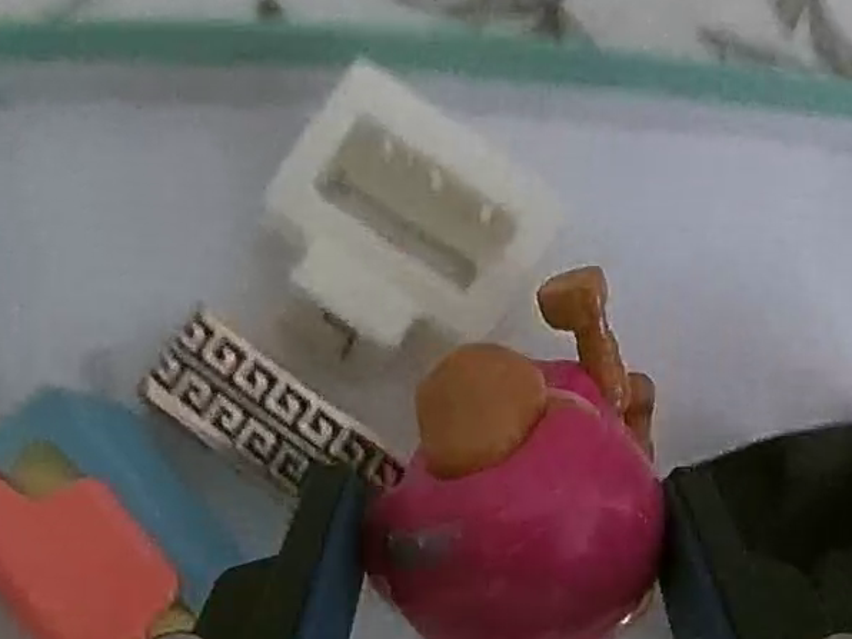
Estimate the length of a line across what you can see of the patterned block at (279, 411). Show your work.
Actual size ≈ 1.8 cm
Edges: (244, 462), (300, 382)
Apparent size = √((300 − 244)² + (462 − 382)²) = 98 px
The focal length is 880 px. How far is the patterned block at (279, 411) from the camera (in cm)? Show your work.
Depth = focal length × actual size / apparent size = 880 × 1.8 / 98 = 16.2 cm
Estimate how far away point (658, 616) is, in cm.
18.2
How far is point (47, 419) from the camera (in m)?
0.14
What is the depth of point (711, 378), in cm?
20.2
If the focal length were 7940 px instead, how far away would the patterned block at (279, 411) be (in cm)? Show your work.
Depth = focal length × actual size / apparent size = 7940 × 1.8 / 98 = 145.8 cm
